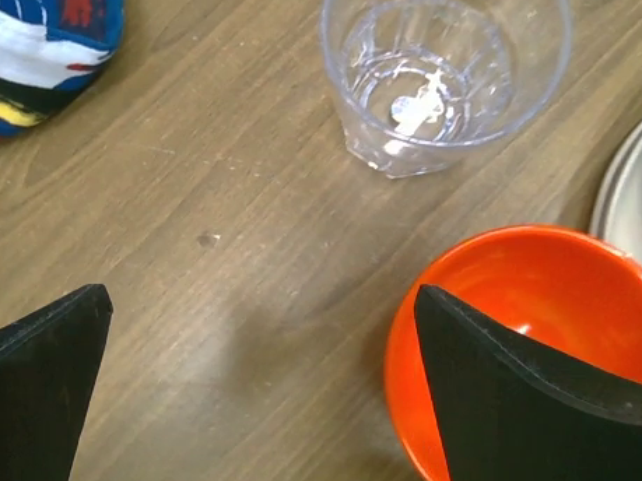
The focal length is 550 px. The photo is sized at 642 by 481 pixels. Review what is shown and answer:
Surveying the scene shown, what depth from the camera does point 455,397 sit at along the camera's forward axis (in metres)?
0.120

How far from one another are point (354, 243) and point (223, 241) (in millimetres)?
64

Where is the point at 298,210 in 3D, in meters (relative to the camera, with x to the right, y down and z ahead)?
(-0.011, -0.015, 0.269)

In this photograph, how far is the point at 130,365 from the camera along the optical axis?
26.1 cm

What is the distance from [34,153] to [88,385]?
7.29 inches

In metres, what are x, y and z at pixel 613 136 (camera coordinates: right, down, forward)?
(0.141, -0.050, 0.272)

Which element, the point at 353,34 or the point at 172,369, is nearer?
the point at 353,34

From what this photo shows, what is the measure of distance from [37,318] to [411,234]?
0.613 ft

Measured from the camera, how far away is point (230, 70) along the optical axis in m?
0.276

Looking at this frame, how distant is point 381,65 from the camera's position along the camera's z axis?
27.4 centimetres

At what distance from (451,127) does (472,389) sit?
0.186 metres

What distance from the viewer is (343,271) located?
26.6 cm

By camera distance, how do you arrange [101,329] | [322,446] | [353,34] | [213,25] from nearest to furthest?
[101,329] < [353,34] < [322,446] < [213,25]

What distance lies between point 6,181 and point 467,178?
23.3 cm

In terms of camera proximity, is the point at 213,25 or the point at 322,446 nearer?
the point at 322,446

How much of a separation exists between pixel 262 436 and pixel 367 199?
124 mm

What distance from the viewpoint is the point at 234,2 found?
11.00 inches

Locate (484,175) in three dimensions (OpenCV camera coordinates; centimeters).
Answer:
(7.9, -3.2, 27.0)

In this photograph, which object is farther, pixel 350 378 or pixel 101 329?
pixel 350 378

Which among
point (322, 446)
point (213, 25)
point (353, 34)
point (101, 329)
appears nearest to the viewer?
point (101, 329)

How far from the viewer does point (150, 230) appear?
26.8cm

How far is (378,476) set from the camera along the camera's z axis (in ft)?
0.841

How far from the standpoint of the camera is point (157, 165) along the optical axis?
0.271 meters
